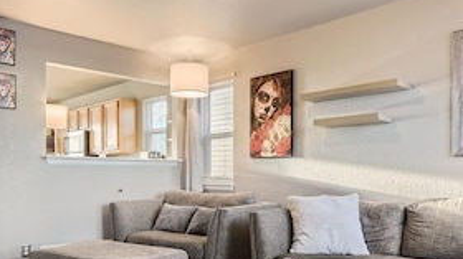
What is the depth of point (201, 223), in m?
4.09
